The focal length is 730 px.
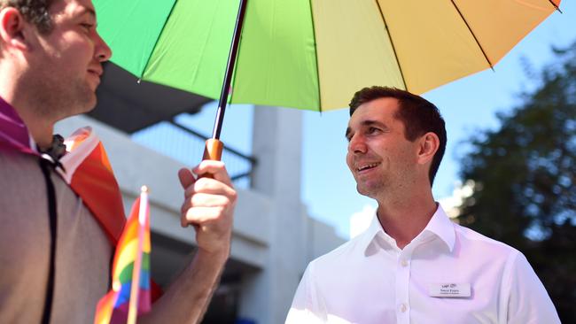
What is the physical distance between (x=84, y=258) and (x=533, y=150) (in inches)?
561

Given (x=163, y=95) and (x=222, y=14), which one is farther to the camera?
(x=163, y=95)

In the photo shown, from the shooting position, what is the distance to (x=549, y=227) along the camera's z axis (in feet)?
48.3

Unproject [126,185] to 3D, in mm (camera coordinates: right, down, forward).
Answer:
(-2336, 339, 10609)

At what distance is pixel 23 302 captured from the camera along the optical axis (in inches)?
62.7

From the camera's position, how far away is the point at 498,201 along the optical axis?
15266mm

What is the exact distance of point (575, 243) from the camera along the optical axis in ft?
46.9

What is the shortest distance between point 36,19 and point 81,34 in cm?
12

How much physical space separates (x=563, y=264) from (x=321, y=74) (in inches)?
465

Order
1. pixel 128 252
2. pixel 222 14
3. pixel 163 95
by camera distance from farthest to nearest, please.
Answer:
pixel 163 95
pixel 222 14
pixel 128 252

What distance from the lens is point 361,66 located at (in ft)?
11.3

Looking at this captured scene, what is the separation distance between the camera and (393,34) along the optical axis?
11.0ft

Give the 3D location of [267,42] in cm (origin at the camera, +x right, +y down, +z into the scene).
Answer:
(-9, -52, 320)

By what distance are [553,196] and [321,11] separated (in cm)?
1258

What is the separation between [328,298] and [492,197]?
1309 cm

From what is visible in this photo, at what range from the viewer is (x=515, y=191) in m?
15.2

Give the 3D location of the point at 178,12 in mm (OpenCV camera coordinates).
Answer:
(-460, -627, 3086)

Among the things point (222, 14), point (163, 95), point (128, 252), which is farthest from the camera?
point (163, 95)

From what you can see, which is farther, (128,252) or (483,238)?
(483,238)

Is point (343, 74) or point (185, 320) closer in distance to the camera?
point (185, 320)

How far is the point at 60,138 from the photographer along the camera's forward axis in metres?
2.00

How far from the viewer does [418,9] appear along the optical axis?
324 centimetres

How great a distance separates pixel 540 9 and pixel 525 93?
1379 cm
